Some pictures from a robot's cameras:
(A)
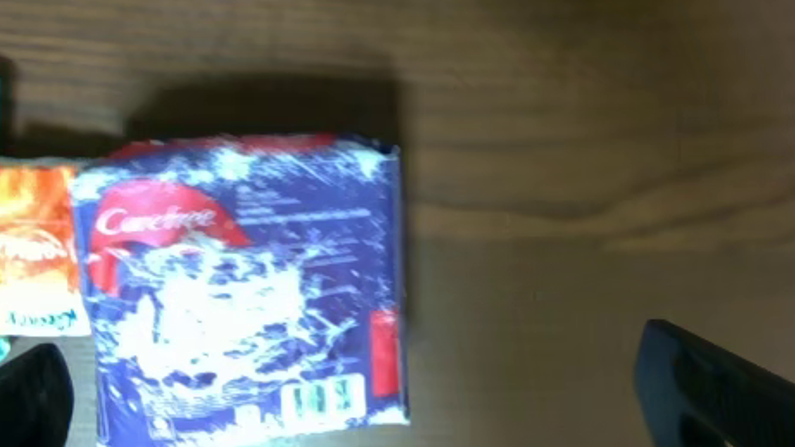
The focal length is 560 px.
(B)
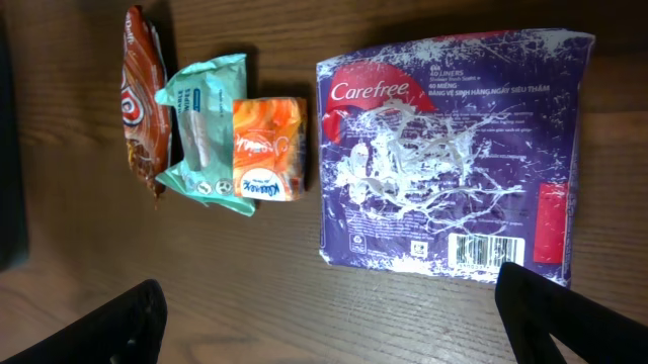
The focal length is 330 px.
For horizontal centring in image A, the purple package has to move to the right.
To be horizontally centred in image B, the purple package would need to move left.
